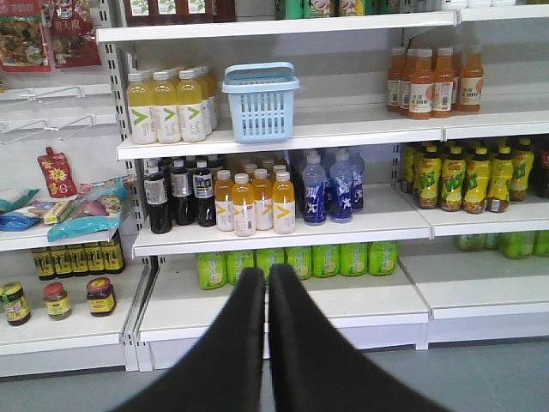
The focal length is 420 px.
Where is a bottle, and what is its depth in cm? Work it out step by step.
Position in the image: (140, 94)
Edge pixels: (138, 73), (144, 143)
Size in the image = √((144 − 138)² + (143 − 73)²) = 70 px
Physical size ≈ 18.3 cm
Depth = focal length × physical size ÷ size in the image = 420 × 18.3 ÷ 70 = 109.8 cm
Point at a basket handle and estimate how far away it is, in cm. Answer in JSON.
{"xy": [277, 64], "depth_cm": 104.1}
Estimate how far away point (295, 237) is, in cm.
125.9
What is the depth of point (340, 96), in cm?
146.3
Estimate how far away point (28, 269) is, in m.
1.613
